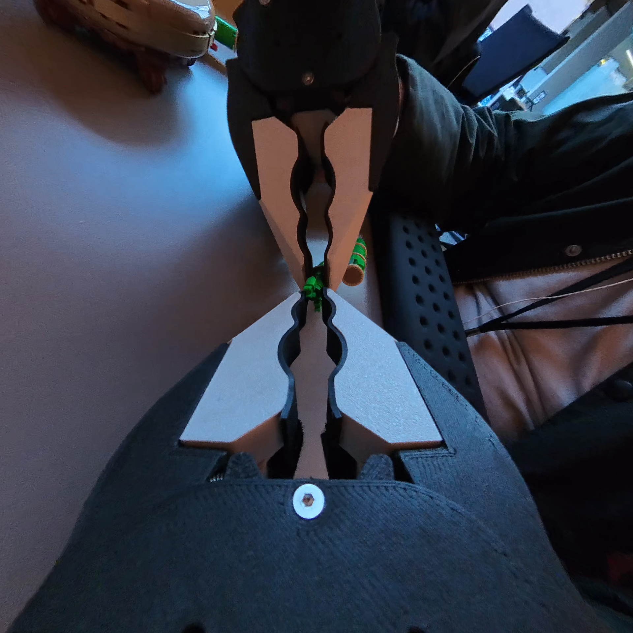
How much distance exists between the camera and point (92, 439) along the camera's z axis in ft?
0.341

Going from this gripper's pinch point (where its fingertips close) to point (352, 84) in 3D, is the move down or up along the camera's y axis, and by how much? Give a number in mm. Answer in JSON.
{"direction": "up", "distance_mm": 105}

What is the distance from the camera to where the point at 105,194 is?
0.145 meters

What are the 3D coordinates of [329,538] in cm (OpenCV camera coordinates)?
(0.2, 3.8, 4.5)

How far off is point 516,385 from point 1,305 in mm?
398

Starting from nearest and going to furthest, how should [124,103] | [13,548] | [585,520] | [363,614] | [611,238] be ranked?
[363,614] → [13,548] → [124,103] → [585,520] → [611,238]

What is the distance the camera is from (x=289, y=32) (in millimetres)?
134

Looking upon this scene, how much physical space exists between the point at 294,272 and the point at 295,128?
3.49 inches

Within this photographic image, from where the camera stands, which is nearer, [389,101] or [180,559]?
[180,559]

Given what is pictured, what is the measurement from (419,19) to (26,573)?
117.5cm

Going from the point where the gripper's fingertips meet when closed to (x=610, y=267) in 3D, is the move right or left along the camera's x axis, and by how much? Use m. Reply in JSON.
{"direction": "right", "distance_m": 0.284}

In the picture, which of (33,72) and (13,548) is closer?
(13,548)

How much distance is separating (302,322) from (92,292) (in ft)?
0.325

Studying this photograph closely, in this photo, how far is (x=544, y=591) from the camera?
42 mm

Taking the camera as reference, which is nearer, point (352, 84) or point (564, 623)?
point (564, 623)

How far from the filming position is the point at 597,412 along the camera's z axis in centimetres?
22.6

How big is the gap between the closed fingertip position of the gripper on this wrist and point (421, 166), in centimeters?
22.9

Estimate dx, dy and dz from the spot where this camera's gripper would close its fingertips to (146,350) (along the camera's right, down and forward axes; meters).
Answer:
(-0.080, 0.030, -0.027)

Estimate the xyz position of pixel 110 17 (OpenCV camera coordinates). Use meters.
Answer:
(-0.115, -0.167, 0.148)

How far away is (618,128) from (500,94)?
14.874 ft

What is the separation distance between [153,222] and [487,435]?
0.183 m

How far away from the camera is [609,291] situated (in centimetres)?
25.4

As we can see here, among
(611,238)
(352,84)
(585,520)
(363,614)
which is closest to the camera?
(363,614)

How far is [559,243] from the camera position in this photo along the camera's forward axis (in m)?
0.283

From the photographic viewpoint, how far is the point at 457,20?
0.724 meters

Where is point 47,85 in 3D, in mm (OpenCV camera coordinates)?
(-154, -132, 152)

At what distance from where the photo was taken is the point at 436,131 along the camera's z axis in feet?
0.887
